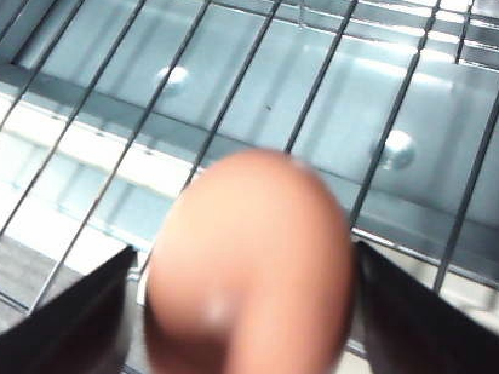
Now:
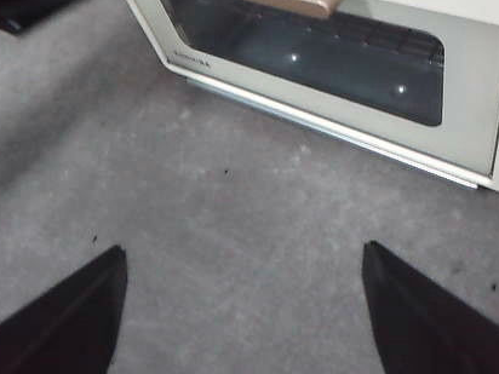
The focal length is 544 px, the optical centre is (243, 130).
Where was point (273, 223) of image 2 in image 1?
out of view
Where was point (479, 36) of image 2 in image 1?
out of view
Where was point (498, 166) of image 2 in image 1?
out of view
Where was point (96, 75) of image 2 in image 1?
out of view
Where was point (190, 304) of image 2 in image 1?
out of view
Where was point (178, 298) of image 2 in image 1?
out of view
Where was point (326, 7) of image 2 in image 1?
out of view
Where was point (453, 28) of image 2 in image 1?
out of view
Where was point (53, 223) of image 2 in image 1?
out of view
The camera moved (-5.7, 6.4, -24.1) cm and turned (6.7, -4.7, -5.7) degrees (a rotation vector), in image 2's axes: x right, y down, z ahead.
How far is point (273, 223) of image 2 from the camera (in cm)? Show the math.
Same point in image 1: out of view, so can't triangulate
Depth by eye ≈ 42.1 cm
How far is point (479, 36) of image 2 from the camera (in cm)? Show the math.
Same point in image 1: out of view, so can't triangulate
Depth by eye ≈ 26.7 cm
